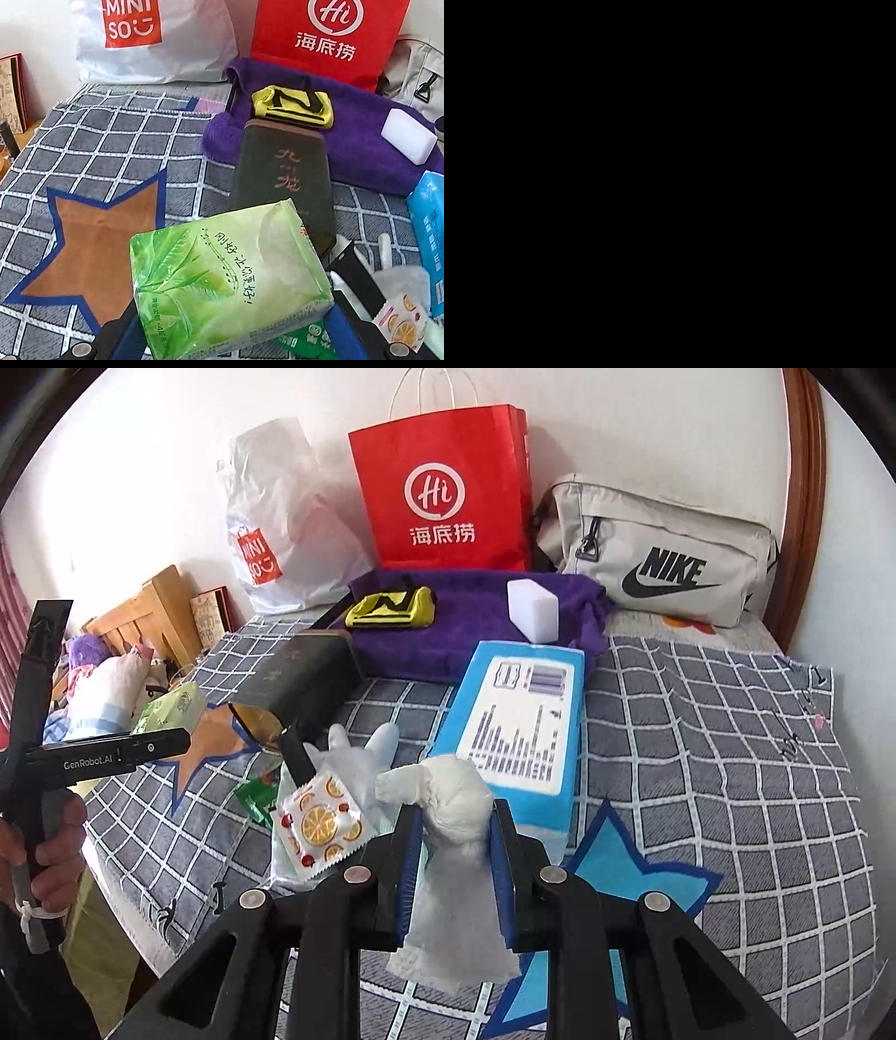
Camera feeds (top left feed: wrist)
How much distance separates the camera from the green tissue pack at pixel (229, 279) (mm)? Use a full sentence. The green tissue pack at pixel (229, 279) sits 96 millimetres from the camera.
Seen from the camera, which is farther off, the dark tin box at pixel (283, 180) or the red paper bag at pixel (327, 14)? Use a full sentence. When the dark tin box at pixel (283, 180) and the red paper bag at pixel (327, 14) are compared by camera distance, the farther is the red paper bag.
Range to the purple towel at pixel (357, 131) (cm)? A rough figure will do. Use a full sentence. The purple towel at pixel (357, 131) is at a depth of 37 centimetres.
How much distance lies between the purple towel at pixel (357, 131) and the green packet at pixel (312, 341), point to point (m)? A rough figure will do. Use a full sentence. Measured in 3D, the distance from the purple towel at pixel (357, 131) to the green packet at pixel (312, 341) is 0.31 metres.
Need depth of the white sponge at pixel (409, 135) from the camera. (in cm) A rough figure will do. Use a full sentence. The range from the camera to the white sponge at pixel (409, 135) is 33 centimetres.
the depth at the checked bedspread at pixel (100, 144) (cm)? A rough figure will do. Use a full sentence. The checked bedspread at pixel (100, 144) sits 31 centimetres from the camera.
